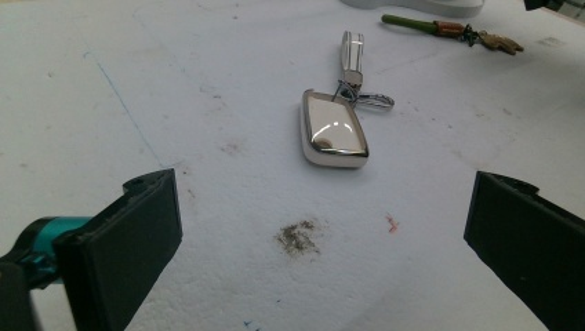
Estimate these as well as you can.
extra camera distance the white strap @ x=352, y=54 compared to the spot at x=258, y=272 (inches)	5
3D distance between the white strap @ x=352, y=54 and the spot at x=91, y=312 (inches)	10
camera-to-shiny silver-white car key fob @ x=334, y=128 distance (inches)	8
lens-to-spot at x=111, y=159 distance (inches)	7
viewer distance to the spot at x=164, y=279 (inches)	5
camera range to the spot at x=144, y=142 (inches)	7
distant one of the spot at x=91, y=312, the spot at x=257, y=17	spot at x=257, y=17
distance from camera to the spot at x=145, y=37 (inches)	11
